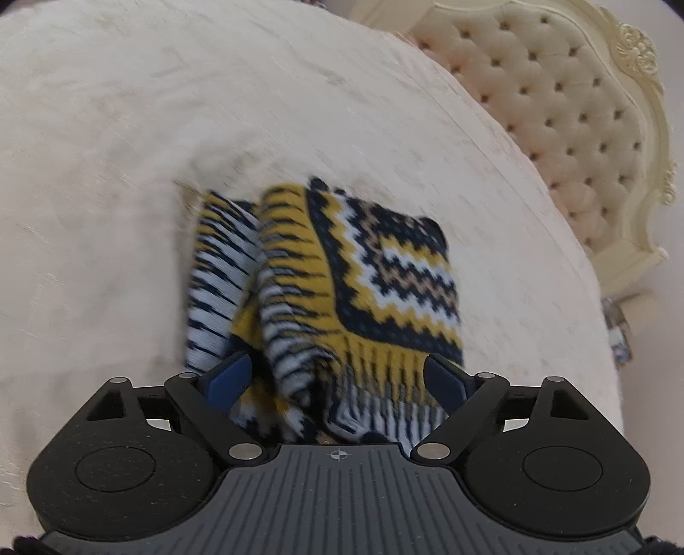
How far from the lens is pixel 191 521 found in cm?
4.0

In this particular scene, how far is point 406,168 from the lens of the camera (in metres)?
0.474

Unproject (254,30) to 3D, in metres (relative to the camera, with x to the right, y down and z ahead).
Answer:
(-0.138, -0.437, 0.404)

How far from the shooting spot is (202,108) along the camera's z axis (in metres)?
0.277

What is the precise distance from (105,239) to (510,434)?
24.0 cm

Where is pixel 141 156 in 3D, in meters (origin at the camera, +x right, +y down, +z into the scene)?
(-0.162, -0.109, 0.216)

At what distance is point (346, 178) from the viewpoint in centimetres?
36.7

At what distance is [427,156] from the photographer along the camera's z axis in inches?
21.56

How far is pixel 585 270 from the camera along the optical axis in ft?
2.981

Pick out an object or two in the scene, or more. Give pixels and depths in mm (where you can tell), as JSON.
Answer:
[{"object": "wide cream bedspread", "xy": [214, 128], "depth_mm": 276}, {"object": "tufted cream headboard", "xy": [569, 111], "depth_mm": 814}, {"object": "knitted sweater", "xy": [385, 265]}]

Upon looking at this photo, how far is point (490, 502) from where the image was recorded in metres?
0.043

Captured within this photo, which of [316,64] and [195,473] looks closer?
[195,473]

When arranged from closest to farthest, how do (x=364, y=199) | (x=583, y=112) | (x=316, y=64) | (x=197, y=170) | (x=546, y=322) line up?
(x=197, y=170), (x=364, y=199), (x=316, y=64), (x=546, y=322), (x=583, y=112)

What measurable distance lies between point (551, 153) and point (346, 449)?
1.329m

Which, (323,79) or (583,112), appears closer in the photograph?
(323,79)

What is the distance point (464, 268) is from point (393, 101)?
387mm

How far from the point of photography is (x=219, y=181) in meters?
0.257

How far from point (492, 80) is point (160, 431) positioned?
131.5 cm
